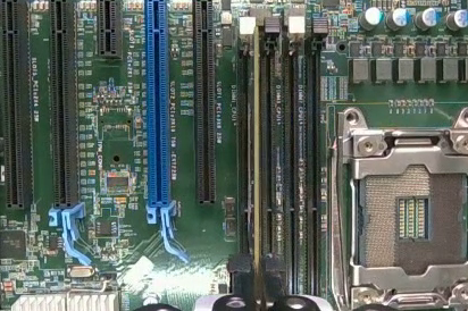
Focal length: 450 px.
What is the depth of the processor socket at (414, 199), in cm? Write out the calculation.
Physical span ≈ 8.2 cm
Endpoints: (414, 129), (414, 308)
Span in the image = 308 - 129 = 179 px
Distance = focal length · physical span / span in the image = 450 · 8.2 / 179 = 20.6 cm
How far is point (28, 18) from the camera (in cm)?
19.6
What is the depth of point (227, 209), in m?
0.203
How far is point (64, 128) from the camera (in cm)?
19.6
